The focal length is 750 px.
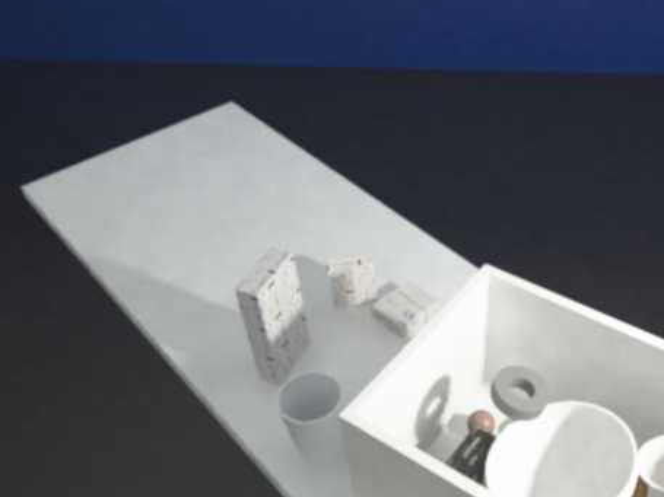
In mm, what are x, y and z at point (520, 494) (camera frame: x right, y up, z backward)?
(222, -293, -858)

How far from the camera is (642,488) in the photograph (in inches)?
31.93

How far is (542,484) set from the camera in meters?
0.87

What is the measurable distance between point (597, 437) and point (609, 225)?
6.215ft

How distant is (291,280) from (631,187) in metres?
2.06

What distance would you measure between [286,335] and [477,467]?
0.35 metres

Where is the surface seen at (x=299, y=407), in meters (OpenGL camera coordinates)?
(-0.043, -0.219, -1.035)

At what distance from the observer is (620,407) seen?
0.93 metres

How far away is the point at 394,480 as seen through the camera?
81.8cm

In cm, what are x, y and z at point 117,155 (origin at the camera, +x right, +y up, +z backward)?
(-46.0, 20.1, -171.1)

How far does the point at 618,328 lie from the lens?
33.94 inches

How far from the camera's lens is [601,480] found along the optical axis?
0.84 metres

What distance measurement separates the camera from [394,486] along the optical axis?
2.711 feet

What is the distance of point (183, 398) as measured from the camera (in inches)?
87.61

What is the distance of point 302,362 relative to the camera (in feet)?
3.87
